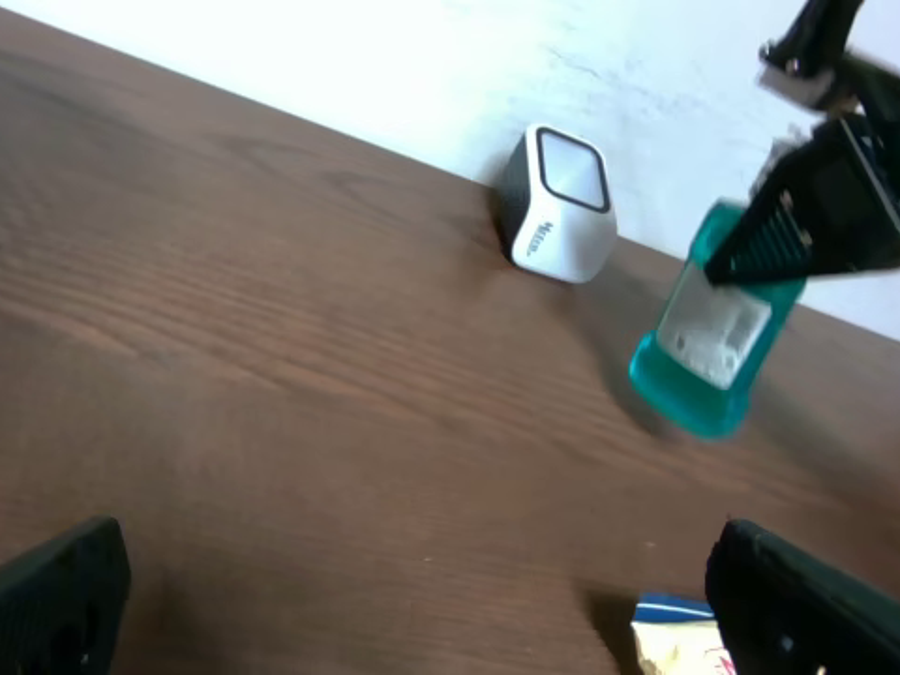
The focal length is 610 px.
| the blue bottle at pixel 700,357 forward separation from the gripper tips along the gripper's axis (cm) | 24.7 |
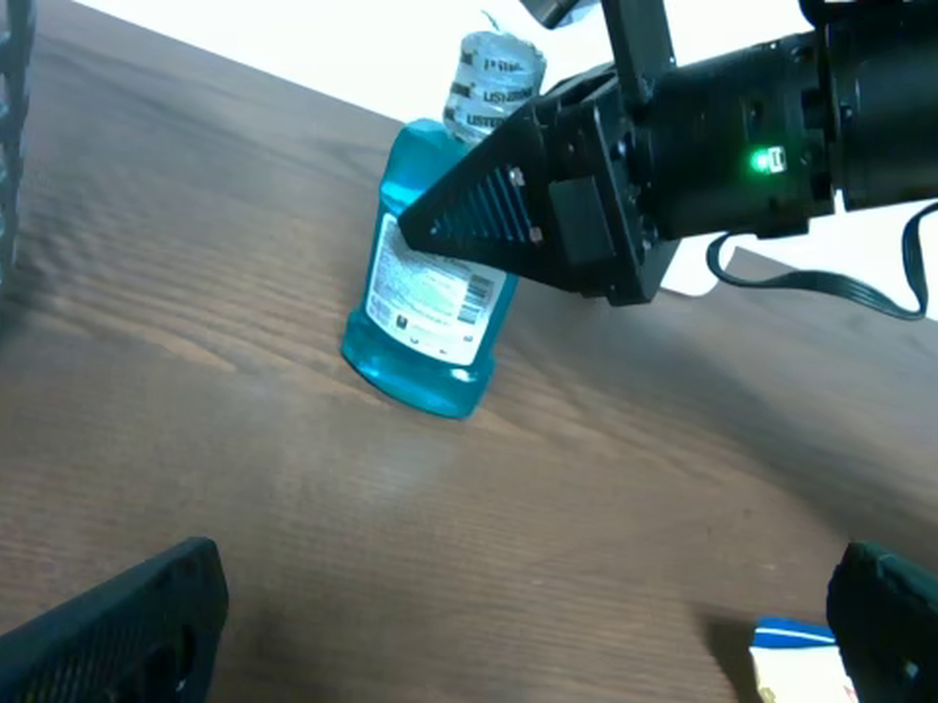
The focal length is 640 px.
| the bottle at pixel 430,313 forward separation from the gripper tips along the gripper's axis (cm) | 19.5 |
